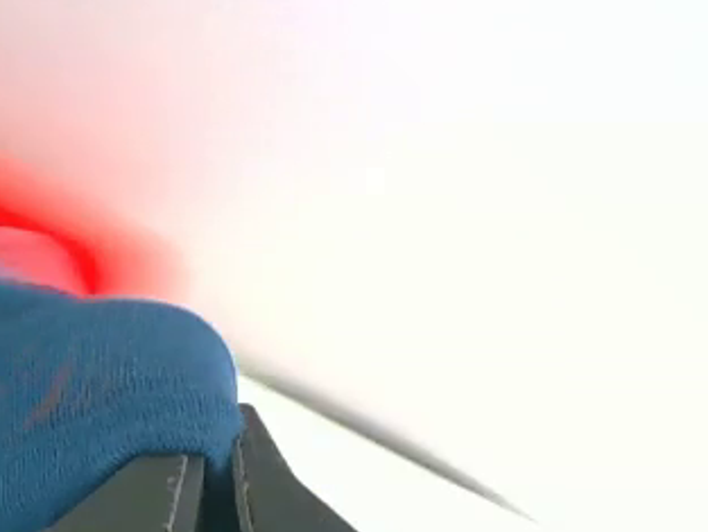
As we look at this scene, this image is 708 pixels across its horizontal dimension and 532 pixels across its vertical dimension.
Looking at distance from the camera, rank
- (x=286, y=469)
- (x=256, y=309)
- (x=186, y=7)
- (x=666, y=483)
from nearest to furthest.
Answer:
(x=286, y=469) → (x=186, y=7) → (x=256, y=309) → (x=666, y=483)

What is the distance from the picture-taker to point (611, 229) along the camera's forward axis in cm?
38.9

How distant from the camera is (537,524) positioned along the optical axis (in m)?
0.61

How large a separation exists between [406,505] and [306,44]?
0.33 meters

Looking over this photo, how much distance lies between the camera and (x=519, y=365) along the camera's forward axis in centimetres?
47.4

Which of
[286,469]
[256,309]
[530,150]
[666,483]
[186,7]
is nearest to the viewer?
[286,469]

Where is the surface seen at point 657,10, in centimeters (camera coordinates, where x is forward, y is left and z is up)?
(30.8, -9.7, 8.2)

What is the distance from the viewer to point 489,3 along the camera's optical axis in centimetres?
31.3

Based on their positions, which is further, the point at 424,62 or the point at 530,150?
the point at 530,150

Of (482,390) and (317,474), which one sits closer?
(482,390)

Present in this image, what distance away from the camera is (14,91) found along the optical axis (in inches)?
14.60

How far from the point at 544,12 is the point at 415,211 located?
110mm

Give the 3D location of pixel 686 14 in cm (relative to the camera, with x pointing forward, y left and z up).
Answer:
(30.8, -10.6, 8.1)

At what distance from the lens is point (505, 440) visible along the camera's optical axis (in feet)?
1.75

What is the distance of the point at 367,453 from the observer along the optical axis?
56.9 cm

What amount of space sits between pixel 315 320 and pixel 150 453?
36.1 cm

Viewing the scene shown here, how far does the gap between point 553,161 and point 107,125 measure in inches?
7.32

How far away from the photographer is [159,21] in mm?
333

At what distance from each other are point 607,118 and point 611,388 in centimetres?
18.0

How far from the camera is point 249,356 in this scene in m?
0.51

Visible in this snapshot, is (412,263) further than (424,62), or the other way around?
(412,263)

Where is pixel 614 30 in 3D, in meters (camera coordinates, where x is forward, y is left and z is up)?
(0.316, -0.086, 0.078)

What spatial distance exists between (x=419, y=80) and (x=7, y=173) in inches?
8.19
